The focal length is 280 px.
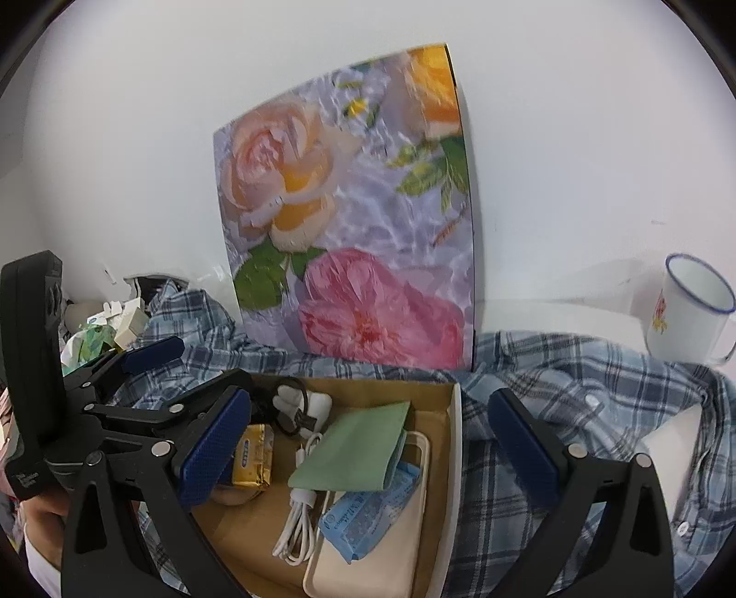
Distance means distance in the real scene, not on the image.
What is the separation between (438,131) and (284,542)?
0.331 metres

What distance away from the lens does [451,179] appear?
196 mm

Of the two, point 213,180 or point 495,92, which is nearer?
point 495,92

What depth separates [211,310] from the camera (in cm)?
38.5

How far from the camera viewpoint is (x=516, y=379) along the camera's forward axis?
200 mm

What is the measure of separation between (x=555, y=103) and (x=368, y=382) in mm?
322

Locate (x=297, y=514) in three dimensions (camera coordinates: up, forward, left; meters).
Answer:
(-0.150, 0.160, 0.051)

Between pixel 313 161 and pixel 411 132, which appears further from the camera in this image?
pixel 313 161

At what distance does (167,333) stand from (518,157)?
0.511m

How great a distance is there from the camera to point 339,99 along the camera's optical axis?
20.4 cm

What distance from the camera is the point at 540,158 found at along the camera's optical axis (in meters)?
0.218

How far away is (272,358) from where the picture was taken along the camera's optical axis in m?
0.329

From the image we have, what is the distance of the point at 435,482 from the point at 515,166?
0.973 feet

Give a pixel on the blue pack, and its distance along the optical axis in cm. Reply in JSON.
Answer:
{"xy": [368, 511], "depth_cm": 14.6}

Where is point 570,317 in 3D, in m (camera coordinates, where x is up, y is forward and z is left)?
(-0.011, 0.277, -0.245)

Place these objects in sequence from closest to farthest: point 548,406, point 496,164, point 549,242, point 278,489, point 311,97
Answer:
point 548,406 < point 278,489 < point 311,97 < point 496,164 < point 549,242

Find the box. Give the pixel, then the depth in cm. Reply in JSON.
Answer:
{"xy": [452, 460], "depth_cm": 16.2}

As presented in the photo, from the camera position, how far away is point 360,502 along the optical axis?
14.7 cm

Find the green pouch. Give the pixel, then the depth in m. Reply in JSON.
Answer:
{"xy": [359, 453], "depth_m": 0.172}

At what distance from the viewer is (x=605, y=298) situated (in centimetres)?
27.1
